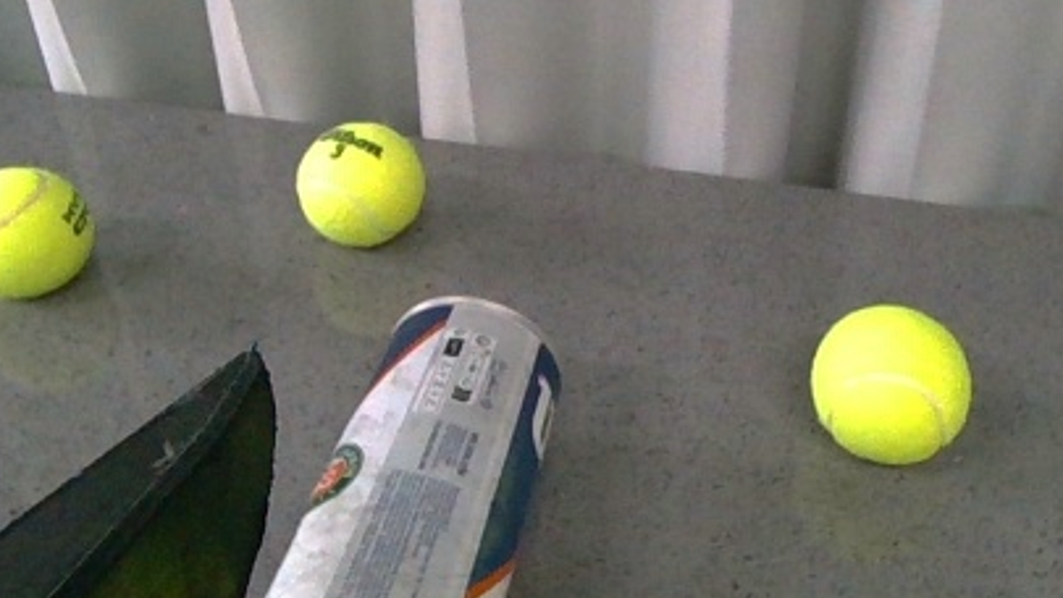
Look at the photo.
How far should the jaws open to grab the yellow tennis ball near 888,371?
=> 66mm
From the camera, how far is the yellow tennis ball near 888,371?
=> 435mm
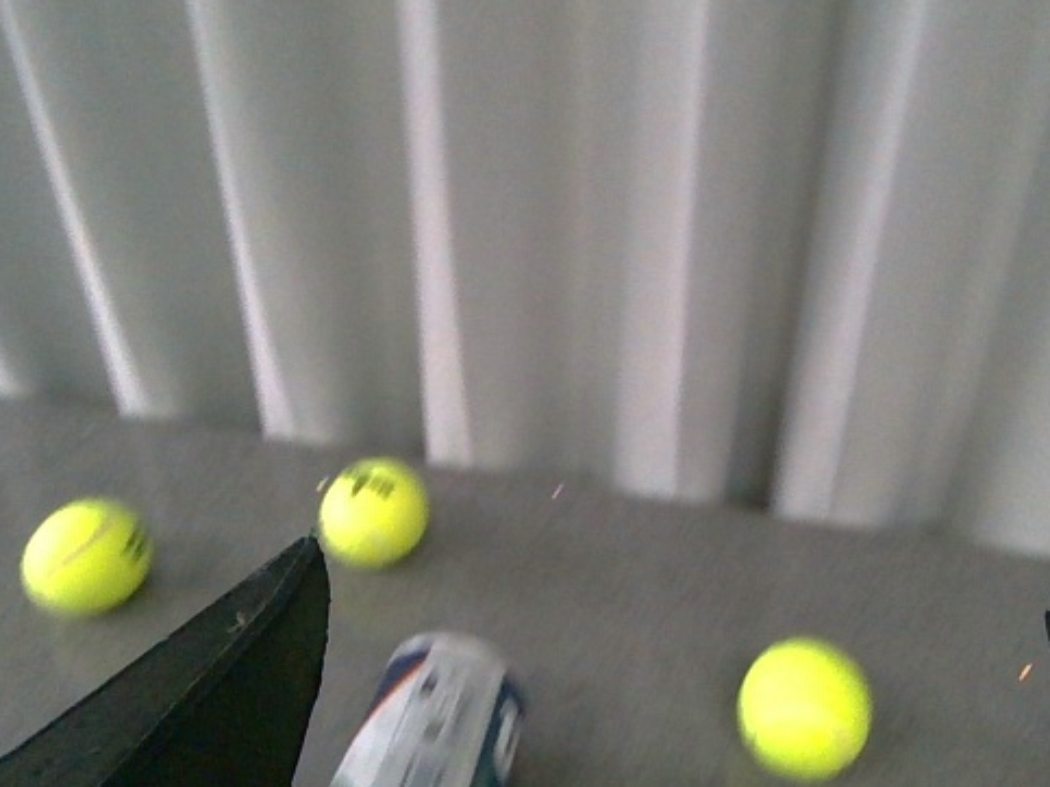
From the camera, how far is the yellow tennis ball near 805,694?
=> 439mm
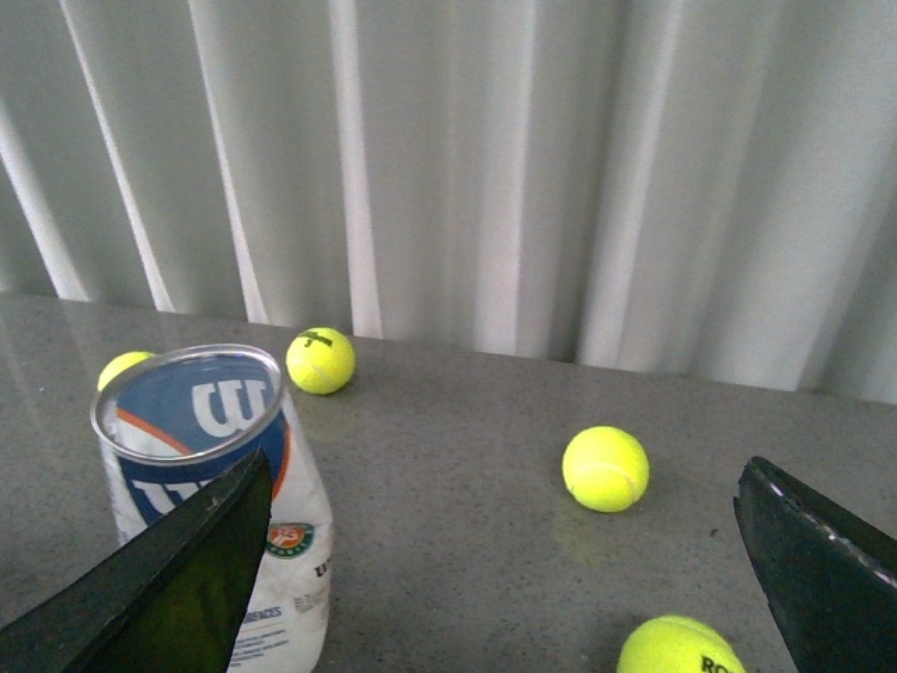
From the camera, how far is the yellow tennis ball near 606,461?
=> 430mm
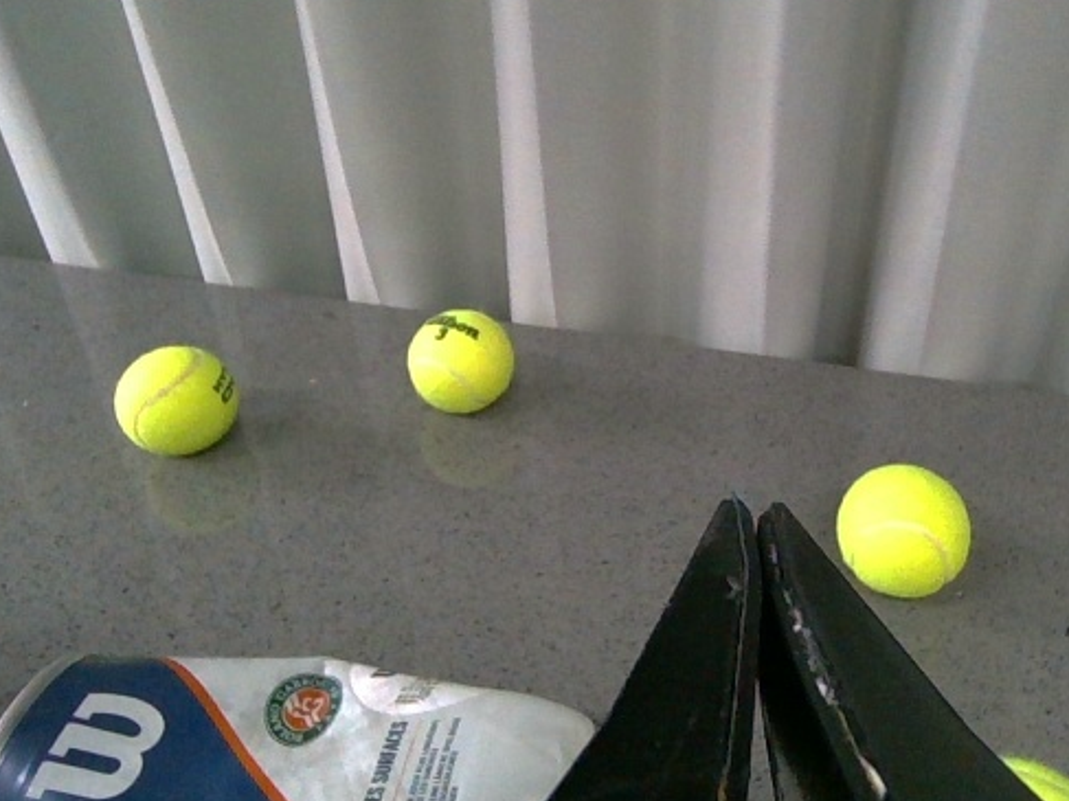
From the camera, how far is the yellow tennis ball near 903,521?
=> 432mm
